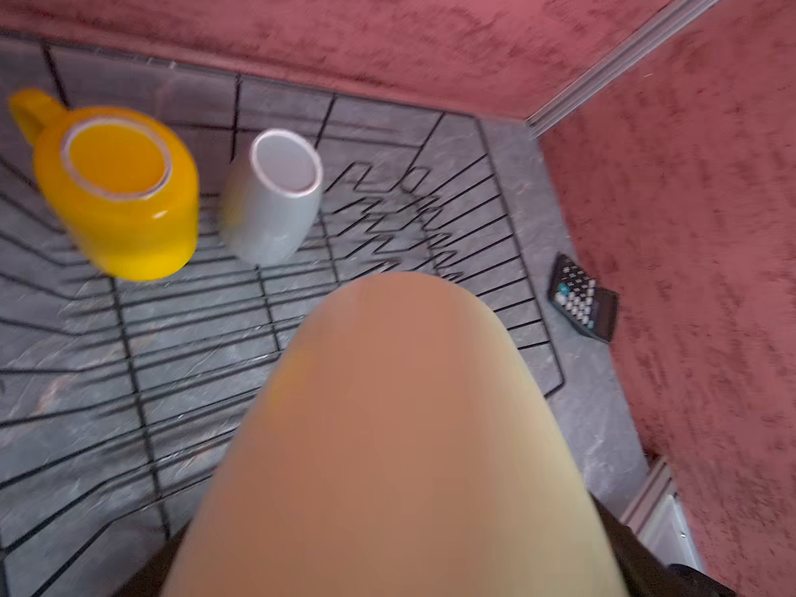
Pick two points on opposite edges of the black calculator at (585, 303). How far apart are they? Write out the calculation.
Actual size ≈ 16.5 cm
Edges: (549, 275), (615, 326)
Size in the image = √((615 − 549)² + (326 − 275)²) = 83 px
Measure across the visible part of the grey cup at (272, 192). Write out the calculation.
Actual size ≈ 11.8 cm
Edges: (254, 264), (289, 130)
Size in the image = √((289 − 254)² + (264 − 130)²) = 138 px
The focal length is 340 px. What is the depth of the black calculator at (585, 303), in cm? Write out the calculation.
Depth = focal length × actual size ÷ size in the image = 340 × 16.5 ÷ 83 = 67.6 cm
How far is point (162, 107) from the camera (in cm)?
33.4
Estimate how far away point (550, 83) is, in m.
0.653
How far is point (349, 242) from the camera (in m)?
0.413
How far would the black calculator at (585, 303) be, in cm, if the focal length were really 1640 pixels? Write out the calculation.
Depth = focal length × actual size ÷ size in the image = 1640 × 16.5 ÷ 83 = 326.0 cm
